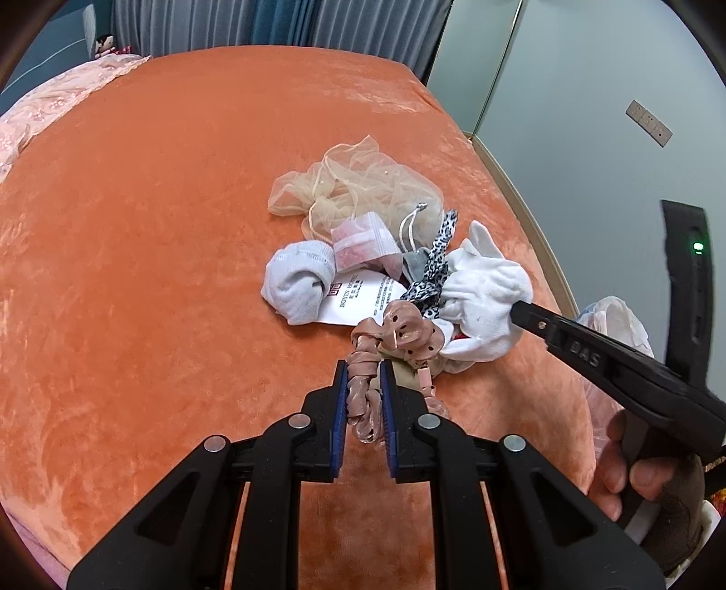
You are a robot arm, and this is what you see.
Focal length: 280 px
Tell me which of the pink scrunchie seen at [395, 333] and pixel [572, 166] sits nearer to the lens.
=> the pink scrunchie seen at [395, 333]
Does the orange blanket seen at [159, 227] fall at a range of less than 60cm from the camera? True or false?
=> true
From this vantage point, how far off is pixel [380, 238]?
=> 21.2cm
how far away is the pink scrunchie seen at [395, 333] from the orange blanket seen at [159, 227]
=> 28.1cm
